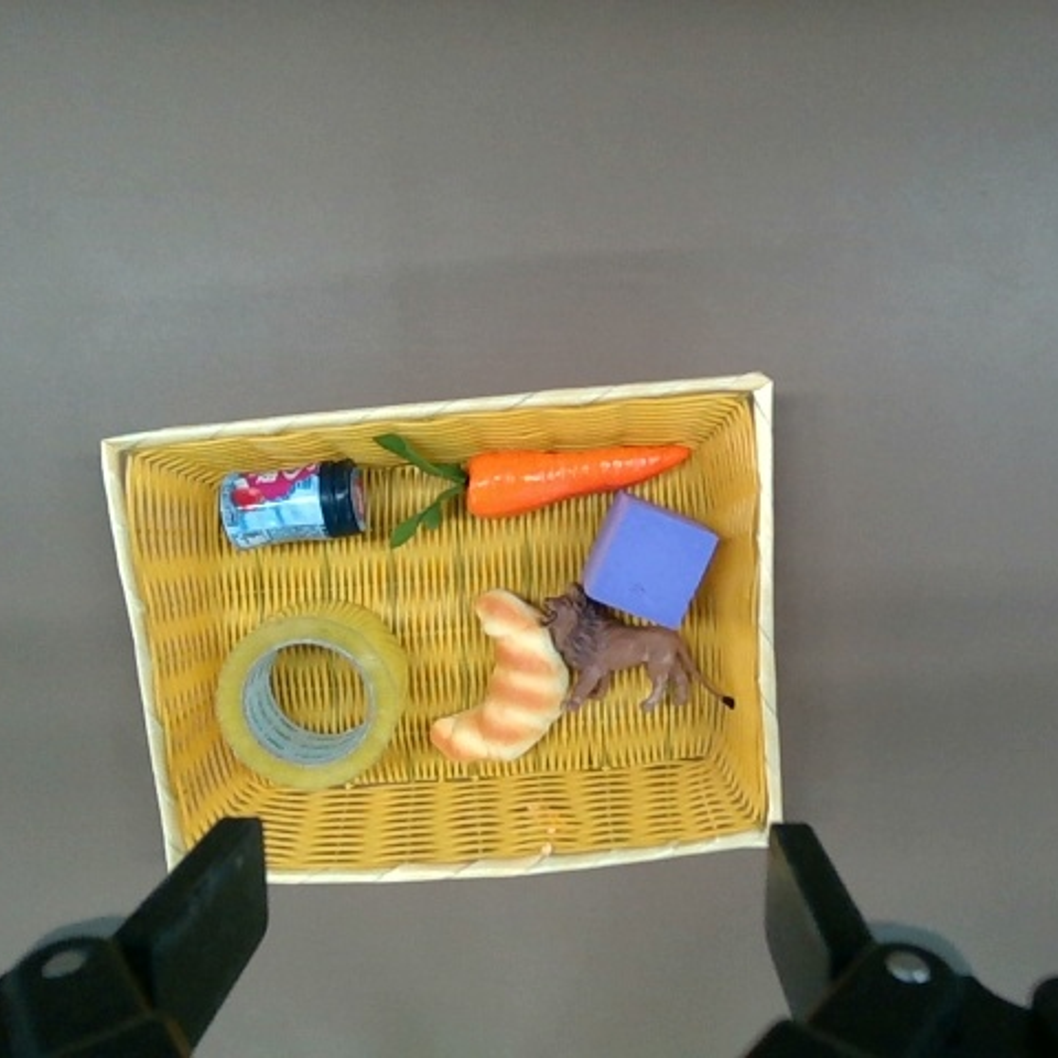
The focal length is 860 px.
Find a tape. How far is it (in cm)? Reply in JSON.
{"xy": [298, 759], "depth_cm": 53.7}
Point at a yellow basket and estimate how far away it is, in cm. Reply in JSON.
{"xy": [627, 783], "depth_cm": 57.0}
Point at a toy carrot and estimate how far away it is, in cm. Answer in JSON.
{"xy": [510, 483], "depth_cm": 52.3}
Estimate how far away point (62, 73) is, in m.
0.522
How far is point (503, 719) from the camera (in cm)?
54.7
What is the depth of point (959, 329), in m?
0.550
